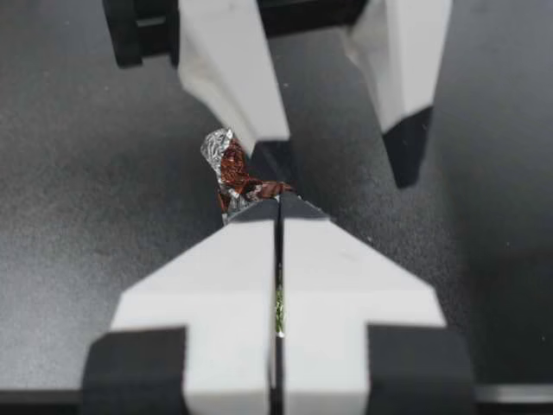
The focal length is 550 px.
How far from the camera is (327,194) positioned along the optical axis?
0.355 meters

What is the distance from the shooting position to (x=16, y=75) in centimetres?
42.6

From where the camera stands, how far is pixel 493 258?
327 mm

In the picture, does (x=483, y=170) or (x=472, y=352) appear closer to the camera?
(x=472, y=352)

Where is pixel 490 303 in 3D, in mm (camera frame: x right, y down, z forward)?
(124, 51, 314)

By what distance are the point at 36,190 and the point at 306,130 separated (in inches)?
7.42

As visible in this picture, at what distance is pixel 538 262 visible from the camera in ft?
1.062

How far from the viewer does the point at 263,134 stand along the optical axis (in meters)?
0.143

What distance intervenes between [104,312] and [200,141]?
0.434ft

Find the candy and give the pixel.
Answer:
(232, 173)

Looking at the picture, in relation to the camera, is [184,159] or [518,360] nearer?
[518,360]

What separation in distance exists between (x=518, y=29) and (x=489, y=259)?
19.7 cm

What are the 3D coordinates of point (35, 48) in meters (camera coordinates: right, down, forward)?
(-0.190, -0.133, 0.439)

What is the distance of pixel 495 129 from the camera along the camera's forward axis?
371 mm

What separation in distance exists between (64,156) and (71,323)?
12.4 centimetres

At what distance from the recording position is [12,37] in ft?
1.470

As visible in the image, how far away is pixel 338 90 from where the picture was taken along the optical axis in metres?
0.397

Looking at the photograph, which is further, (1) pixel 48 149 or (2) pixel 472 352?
(1) pixel 48 149
